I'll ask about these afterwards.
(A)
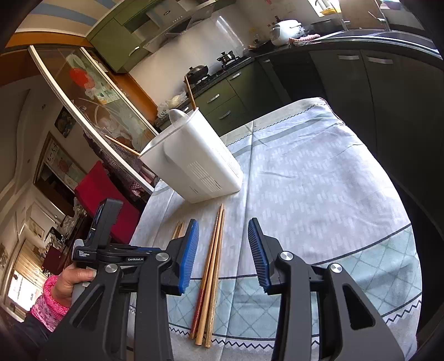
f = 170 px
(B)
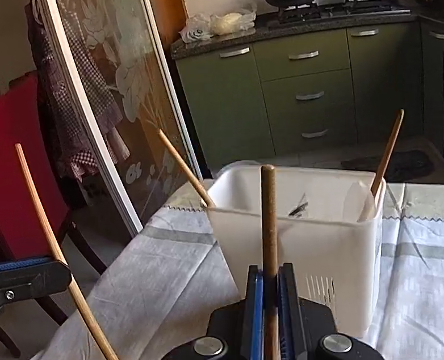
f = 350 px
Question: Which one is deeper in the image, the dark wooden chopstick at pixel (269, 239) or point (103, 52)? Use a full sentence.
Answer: Of point (103, 52) and the dark wooden chopstick at pixel (269, 239), the one with the larger depth is point (103, 52).

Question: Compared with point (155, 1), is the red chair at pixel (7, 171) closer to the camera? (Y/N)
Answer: Y

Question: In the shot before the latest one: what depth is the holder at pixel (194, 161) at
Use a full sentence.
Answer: From the lens, the holder at pixel (194, 161) is about 27.4 centimeters away.

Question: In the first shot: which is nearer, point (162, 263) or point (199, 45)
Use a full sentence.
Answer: Between point (162, 263) and point (199, 45), the lens is nearest to point (162, 263).

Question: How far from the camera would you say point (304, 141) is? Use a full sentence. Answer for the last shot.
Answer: Looking through the camera, point (304, 141) is about 189.4 centimeters away.

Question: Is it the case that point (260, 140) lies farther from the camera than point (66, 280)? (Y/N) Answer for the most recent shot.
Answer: Y

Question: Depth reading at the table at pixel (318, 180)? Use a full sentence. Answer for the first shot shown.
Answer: The table at pixel (318, 180) appears at a camera distance of 22.1 centimeters.

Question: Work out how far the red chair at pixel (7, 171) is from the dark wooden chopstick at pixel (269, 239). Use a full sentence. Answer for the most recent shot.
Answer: The dark wooden chopstick at pixel (269, 239) lies at a distance from the red chair at pixel (7, 171) of about 109.6 centimeters.

